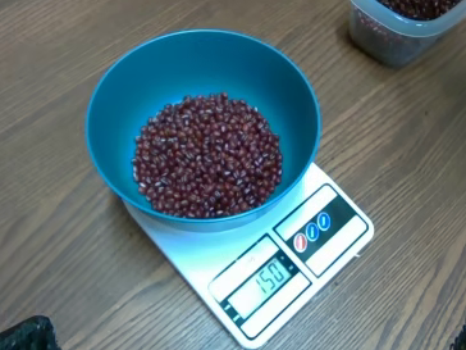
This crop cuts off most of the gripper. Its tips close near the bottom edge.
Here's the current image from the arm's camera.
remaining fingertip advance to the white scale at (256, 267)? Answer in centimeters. Around 20.5 centimeters forward.
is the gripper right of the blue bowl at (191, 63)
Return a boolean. true
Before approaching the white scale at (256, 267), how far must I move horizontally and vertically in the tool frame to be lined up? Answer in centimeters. You'd move 0.5 centimeters left and 12.9 centimeters down.
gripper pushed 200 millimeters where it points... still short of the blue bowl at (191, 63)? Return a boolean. true
